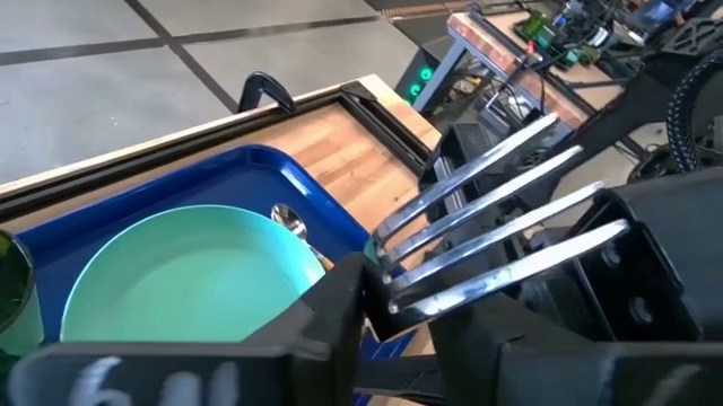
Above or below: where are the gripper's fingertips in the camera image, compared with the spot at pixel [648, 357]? above
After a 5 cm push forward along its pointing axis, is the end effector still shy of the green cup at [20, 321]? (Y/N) Y
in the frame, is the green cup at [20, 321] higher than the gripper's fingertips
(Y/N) N
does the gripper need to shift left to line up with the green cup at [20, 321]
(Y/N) Y
